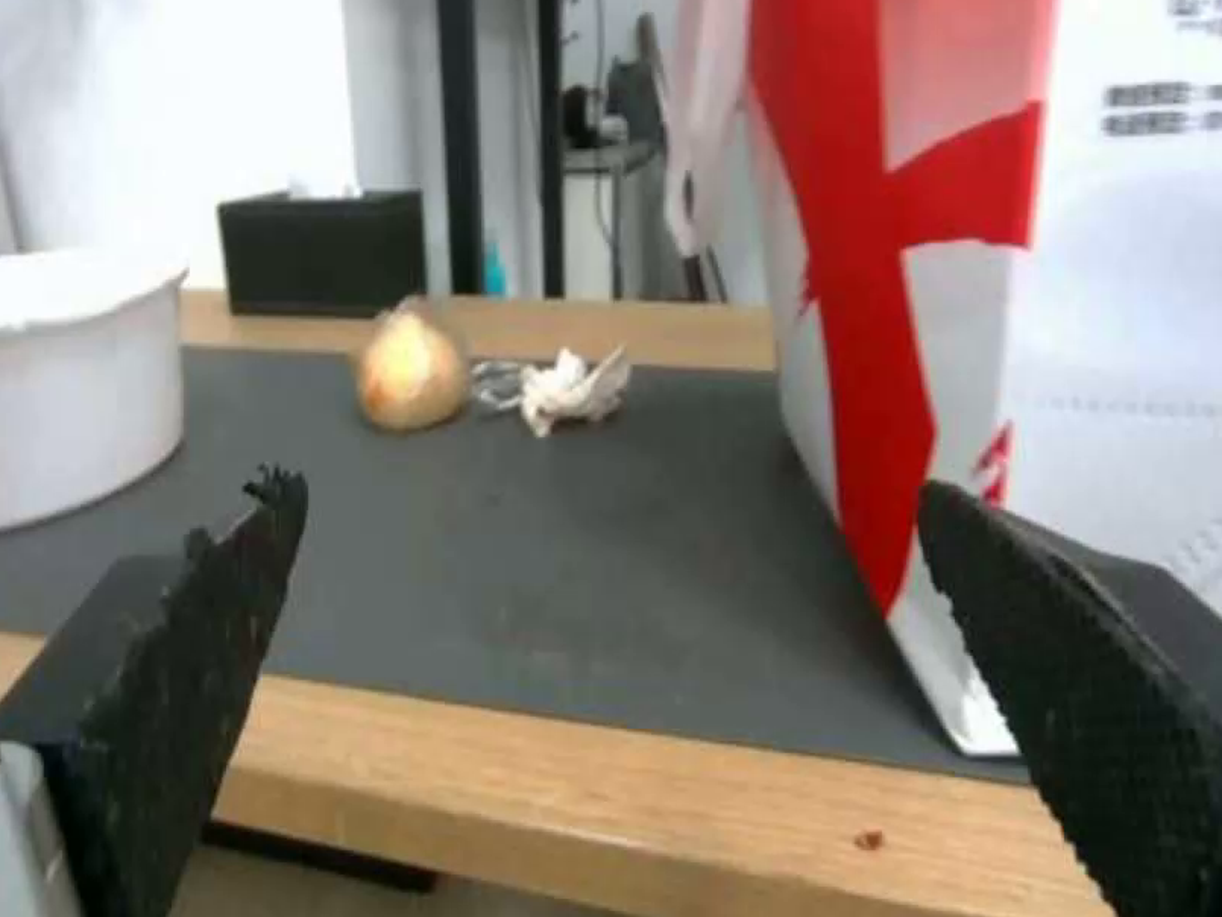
Input: I'm curious how long the black tissue box located at column 304, row 257 is. (Unit: centimetres) Answer in a sentence.
Output: In the real world, the longest dimension of the black tissue box located at column 304, row 257 is about 22.8 centimetres.
Input: For this image, determine the depth of the black tissue box located at column 304, row 257. (Unit: centimetres) Answer in a sentence.
Output: As far as I can tell, the black tissue box located at column 304, row 257 is 83.2 centimetres from the camera.
